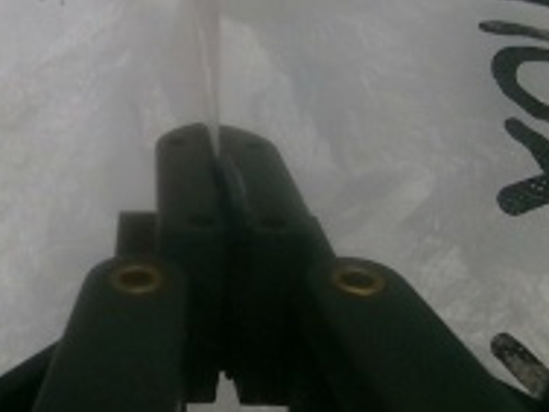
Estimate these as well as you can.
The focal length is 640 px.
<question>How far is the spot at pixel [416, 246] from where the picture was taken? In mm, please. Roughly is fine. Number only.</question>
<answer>138</answer>
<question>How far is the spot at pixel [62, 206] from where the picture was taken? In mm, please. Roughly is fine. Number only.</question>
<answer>135</answer>
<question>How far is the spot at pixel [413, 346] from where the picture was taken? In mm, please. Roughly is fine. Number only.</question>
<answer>65</answer>
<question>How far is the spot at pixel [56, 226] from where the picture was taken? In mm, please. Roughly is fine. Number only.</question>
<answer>133</answer>
